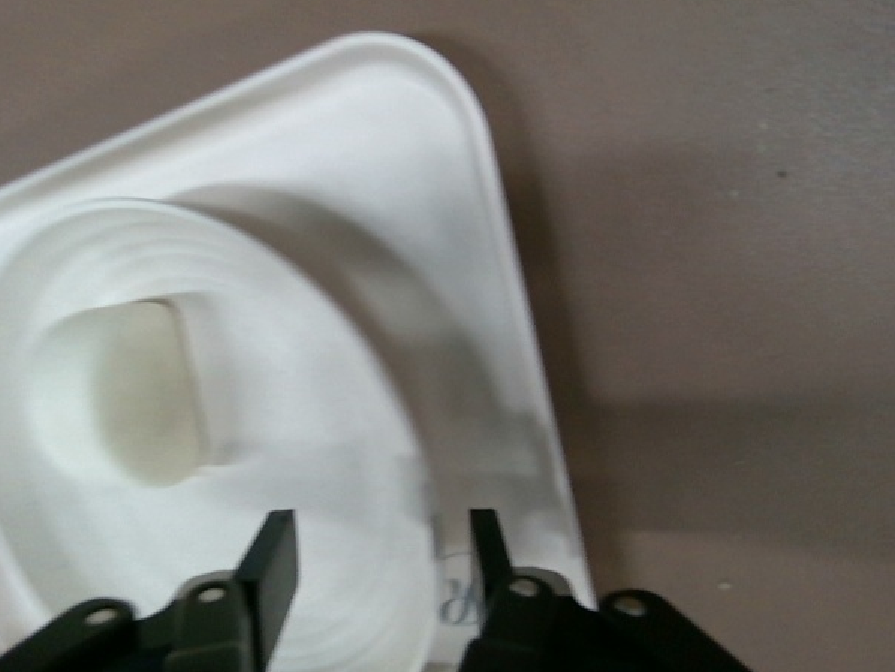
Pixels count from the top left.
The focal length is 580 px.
- Looking down the gripper's axis, how far ahead of the tips is the tray at [484, 190]? (Unit: mm)
= 9
- What's the move from fingertips to the bun at [124, 392], per gripper axis? (Unit: mm)
= left 83, up 36 and forward 24
- How much should the hand move in the plane normal to the approach direction to point right at the plate at [312, 416]? (Unit: mm)
= left 26 and up 24
- What vertical correction in the tool frame aligns the tool tip with the tray at [484, 190]? (Unit: mm)
= up 97
- Left or right: where is the tray at [484, 190] relative to the jaws?
= right
